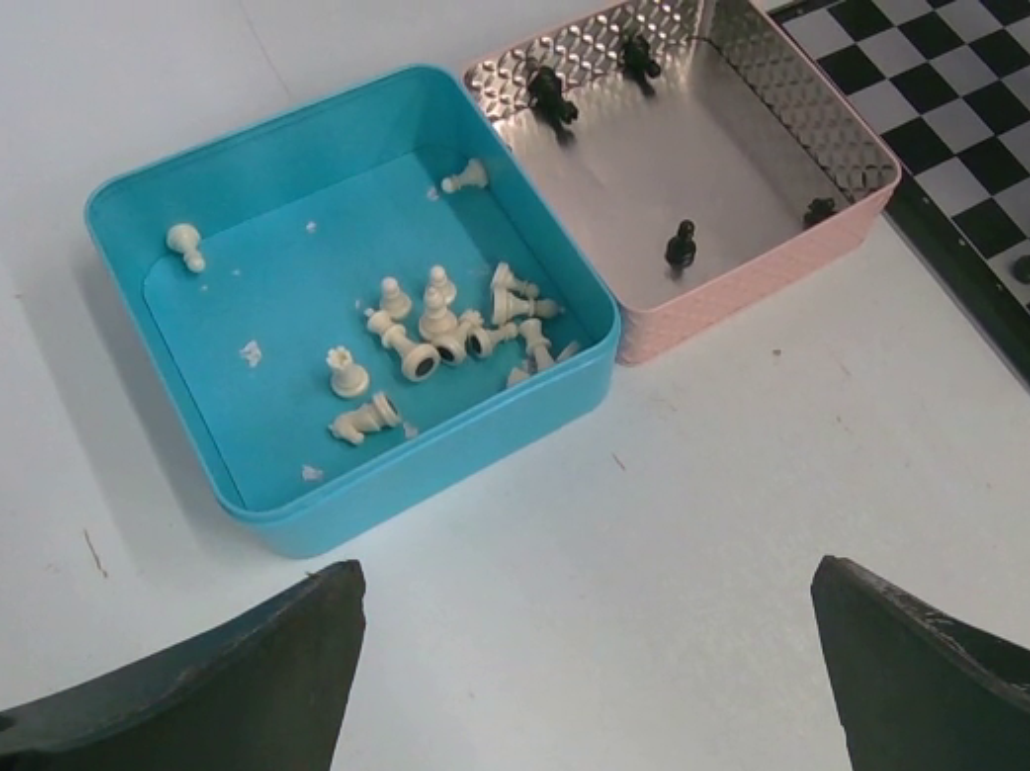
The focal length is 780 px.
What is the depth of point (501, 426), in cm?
33.9
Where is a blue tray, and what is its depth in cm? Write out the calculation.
Position in the image: (319, 202)
Edge pixels: (280, 118), (455, 481)
Span in pixels = √((455 − 280)² + (481 − 118)²) = 403 px
True span ≈ 19.5 cm
Distance from the camera = focal length × true span / span in pixels = 780 × 19.5 / 403 = 37.7 cm
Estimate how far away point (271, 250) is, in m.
0.397
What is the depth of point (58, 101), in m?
0.423
